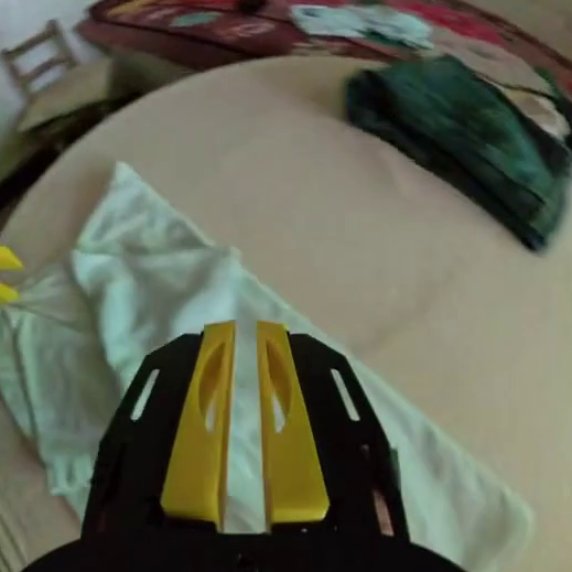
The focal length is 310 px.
Q1. What's the camera depth reading for pixel 277,135?
A1. 0.325 m

Q2. Tell me how far into the scene pixel 362,298 sits, measured from the camera.
A2. 0.238 m

Q3. the depth at pixel 281,198?
A3. 0.281 m

